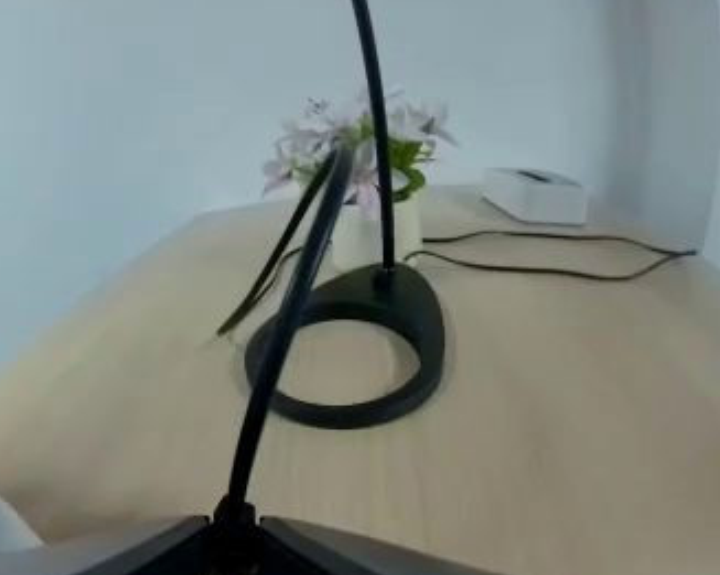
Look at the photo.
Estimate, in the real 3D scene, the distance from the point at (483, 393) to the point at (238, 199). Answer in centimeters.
about 81.9 cm
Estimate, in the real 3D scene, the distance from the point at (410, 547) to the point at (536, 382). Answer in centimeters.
about 14.8 cm
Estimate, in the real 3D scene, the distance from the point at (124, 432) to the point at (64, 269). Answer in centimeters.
about 114.5 cm
